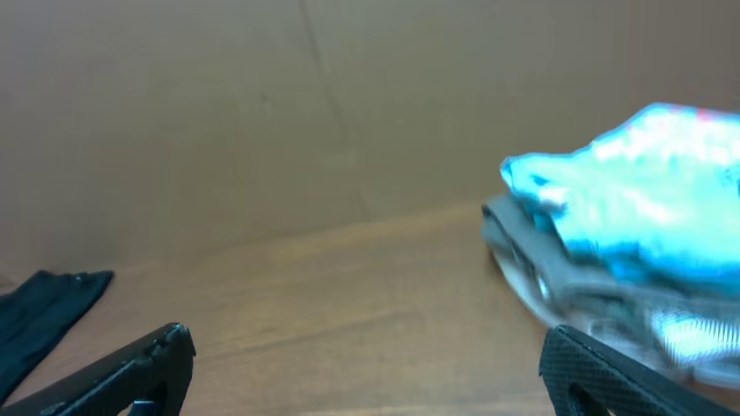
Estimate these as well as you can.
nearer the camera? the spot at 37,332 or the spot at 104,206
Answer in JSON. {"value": "spot at 37,332"}
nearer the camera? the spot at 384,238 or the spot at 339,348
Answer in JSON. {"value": "spot at 339,348"}
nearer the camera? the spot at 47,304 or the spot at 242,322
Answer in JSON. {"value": "spot at 242,322"}
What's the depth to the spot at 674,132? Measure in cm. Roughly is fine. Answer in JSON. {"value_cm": 37}
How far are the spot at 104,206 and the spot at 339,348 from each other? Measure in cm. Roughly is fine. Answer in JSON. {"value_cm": 58}
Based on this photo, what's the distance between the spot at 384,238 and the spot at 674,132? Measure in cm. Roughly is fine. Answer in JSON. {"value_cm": 38}
